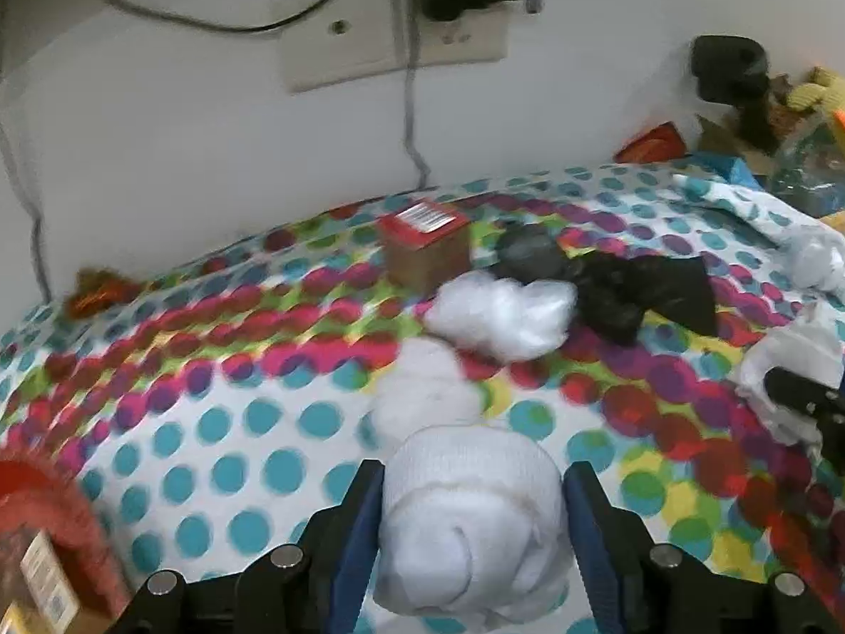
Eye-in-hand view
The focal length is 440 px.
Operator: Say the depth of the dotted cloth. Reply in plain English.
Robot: Close to 224 millimetres.
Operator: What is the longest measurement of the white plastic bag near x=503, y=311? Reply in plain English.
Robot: 74 millimetres, roughly.
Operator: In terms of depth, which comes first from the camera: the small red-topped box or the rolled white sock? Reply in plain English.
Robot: The rolled white sock is closer.
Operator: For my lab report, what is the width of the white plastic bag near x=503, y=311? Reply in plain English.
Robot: Maybe 42 millimetres.
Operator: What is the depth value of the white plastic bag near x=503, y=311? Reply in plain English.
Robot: Close to 226 millimetres.
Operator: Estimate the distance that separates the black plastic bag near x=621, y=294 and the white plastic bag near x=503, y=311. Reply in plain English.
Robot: ~73 millimetres
